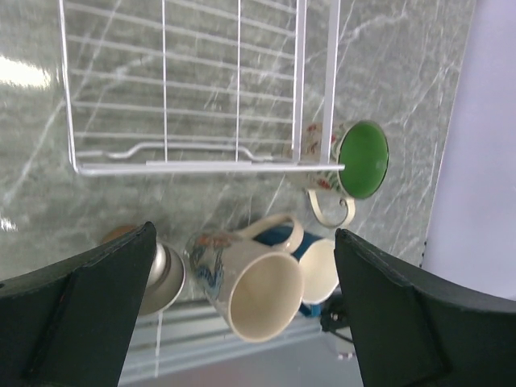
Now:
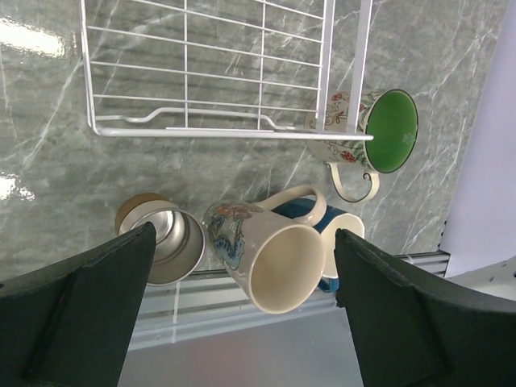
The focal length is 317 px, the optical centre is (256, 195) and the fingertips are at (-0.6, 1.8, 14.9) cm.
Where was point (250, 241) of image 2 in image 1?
[229, 269]
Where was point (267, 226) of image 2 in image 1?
[246, 255]
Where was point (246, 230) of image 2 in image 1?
[226, 259]
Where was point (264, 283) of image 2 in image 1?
[245, 311]
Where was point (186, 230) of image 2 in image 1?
[167, 261]
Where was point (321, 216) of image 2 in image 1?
[298, 243]
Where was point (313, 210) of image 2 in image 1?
[290, 237]
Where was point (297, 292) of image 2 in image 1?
[278, 319]
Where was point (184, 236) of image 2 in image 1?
[165, 267]
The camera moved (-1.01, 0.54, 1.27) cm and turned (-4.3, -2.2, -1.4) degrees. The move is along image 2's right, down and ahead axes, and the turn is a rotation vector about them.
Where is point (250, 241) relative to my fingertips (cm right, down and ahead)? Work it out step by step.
Same point in image 1: (229, 269)
Lens distortion: small
With the camera's turn undone = (229, 269) rotated by (4.3, 2.2, 1.4) degrees = (240, 244)
Shift in x = 240 - 250 = -10 px
Pixels from centre = 240 - 256 = -16 px
Depth = (focal length × move right - pixels from centre × move ahead) / shift = (317 × (-1.01) - (-16) × 1.27) / (-10) = (-320.17 - (-20.32)) / (-10) = -299.85 / (-10) = 30.0 cm
Right of the camera = (x - centre x) × depth / focal length = (250 - 256) × 30.0 / 317 = -0.6 cm
Down from the camera = (y - centre y) × depth / focal length = (241 - 195) × 30.0 / 317 = 4.4 cm
From the fingertips = (right, down, depth) - fingertips = (-0.6, 4.4, 30.0) - (-0.6, 1.8, 14.9) = (0.0, 2.6, 15.1) cm
Is that point where the fingertips would close? no
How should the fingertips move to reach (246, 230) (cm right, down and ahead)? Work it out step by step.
Same point in image 1: (226, 259)
Lens distortion: small
With the camera's turn undone = (226, 259) rotated by (4.3, 2.2, 1.4) degrees = (237, 234)
Shift in x = 237 - 246 = -9 px, too small to triangulate
Estimated depth ≈ 31.2 cm
Right of the camera = (x - centre x) × depth / focal length = (246 - 256) × 31.2 / 317 = -1.0 cm
Down from the camera = (y - centre y) × depth / focal length = (230 - 195) × 31.2 / 317 = 3.4 cm
From the fingertips = (right, down, depth) - fingertips = (-1.0, 3.4, 31.2) - (-0.6, 1.8, 14.9) = (-0.4, 1.6, 16.3) cm
Is that point where the fingertips would close? no
